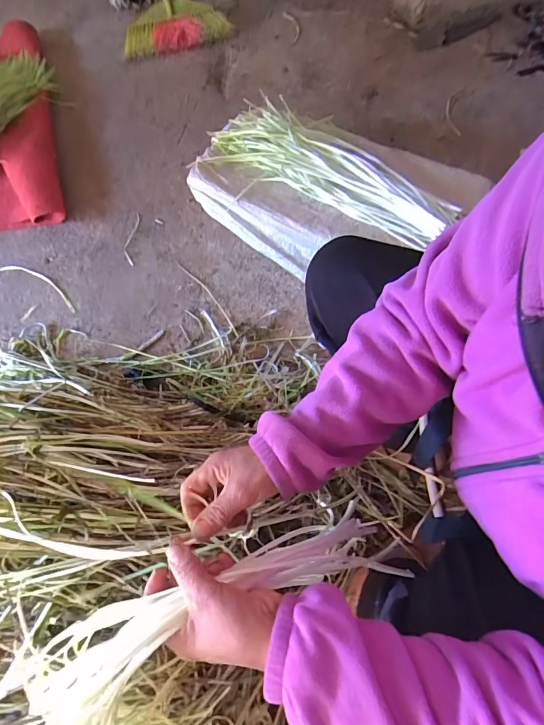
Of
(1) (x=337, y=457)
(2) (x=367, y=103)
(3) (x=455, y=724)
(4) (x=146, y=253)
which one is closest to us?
(3) (x=455, y=724)

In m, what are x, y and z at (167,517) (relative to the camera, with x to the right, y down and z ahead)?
(-0.133, 0.197, 0.501)

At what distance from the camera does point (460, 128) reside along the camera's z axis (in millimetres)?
1132

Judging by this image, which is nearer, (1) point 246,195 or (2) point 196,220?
(1) point 246,195

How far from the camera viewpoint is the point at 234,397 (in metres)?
0.797

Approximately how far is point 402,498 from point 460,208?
1.908 feet

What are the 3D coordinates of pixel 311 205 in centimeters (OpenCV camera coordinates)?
(8.9, -35.6, 89.3)

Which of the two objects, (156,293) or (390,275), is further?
(156,293)

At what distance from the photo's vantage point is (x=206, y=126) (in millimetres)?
1236

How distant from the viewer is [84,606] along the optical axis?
0.468 m

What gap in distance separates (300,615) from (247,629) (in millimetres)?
39

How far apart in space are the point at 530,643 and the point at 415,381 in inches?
8.06

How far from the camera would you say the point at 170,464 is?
1.731 feet

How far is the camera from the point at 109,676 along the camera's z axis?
0.973ft

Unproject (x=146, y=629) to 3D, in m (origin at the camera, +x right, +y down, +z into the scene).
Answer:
(-0.097, 0.206, 0.304)

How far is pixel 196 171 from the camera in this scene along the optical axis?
968mm

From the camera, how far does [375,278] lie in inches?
20.68

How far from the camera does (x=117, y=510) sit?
491mm

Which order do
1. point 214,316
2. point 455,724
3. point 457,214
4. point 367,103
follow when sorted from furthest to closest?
point 367,103, point 214,316, point 457,214, point 455,724

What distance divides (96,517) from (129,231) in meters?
0.837

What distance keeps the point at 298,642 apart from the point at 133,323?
0.835 metres

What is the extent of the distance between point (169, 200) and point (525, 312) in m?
1.112
